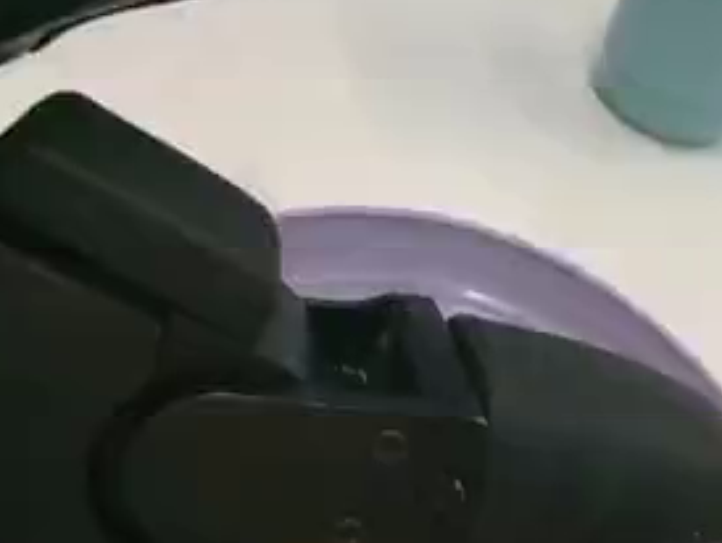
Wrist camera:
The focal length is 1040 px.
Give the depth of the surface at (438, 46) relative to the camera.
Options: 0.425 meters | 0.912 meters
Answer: 0.425 meters
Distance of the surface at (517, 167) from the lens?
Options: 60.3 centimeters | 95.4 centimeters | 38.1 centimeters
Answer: 38.1 centimeters
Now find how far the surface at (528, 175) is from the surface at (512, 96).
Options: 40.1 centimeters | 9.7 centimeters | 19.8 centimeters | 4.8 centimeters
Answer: 4.8 centimeters
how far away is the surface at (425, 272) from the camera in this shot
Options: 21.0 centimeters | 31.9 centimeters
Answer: 31.9 centimeters
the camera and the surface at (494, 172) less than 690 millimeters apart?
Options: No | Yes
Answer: Yes
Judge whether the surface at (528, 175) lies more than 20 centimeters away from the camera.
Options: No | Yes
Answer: Yes
